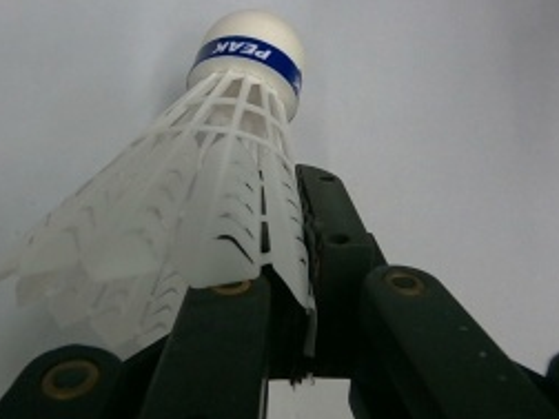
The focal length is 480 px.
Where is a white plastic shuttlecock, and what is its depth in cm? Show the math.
Position in the image: (183, 218)
Opposite edges: (132, 144), (313, 304)
Apparent size = sqrt((313 - 132)^2 + (304 - 144)^2) = 242 px
Actual size ≈ 4.5 cm
Distance = focal length * actual size / apparent size = 480 * 4.5 / 242 = 8.9 cm
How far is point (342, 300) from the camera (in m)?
0.08
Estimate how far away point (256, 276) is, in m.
0.08
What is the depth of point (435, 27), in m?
0.15
